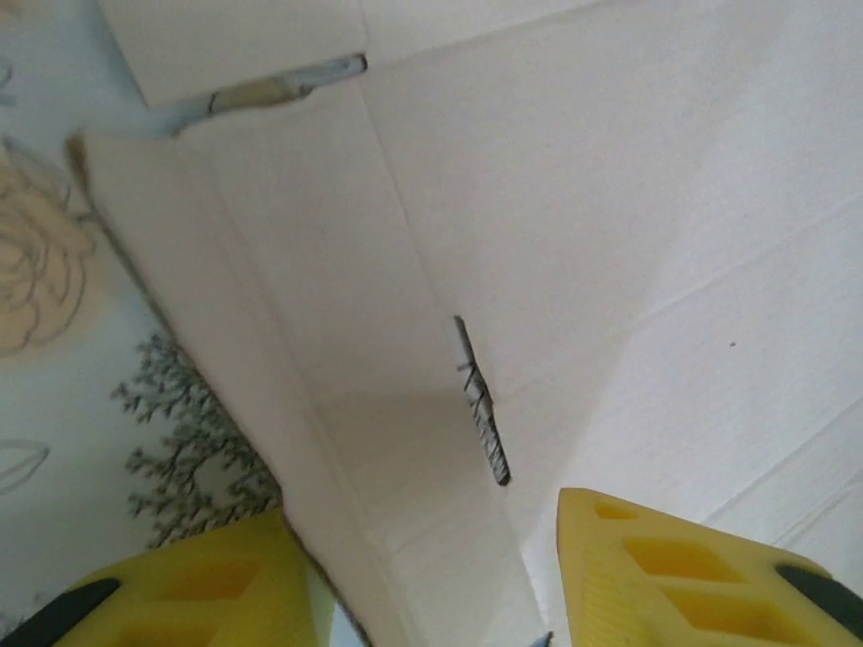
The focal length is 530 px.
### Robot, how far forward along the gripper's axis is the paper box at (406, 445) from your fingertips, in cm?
In the pointing direction, the distance still to close between the jaws and the paper box at (406, 445) is 1.9cm.

